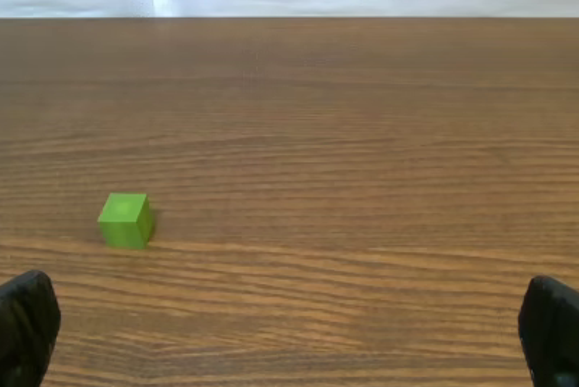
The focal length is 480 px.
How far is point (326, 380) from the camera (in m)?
0.248
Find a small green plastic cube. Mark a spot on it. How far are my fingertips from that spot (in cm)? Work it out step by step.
Where the fingertips would meet: at (287, 301), depth ≈ 9.9 cm
Small green plastic cube: at (125, 221), depth ≈ 31.4 cm
Forward = object depth - fingertip depth = 31.4 - 9.9 = 21.5 cm
Right of the fingertips ≈ -10.7 cm
Down from the fingertips ≈ 1.3 cm
Total distance = sqrt(forward^2 + right^2 + down^2) = sqrt(21.5^2 + (-10.7)^2 + 1.3^2) = 24.1 cm
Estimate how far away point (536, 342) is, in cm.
9.3
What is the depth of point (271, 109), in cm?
45.7
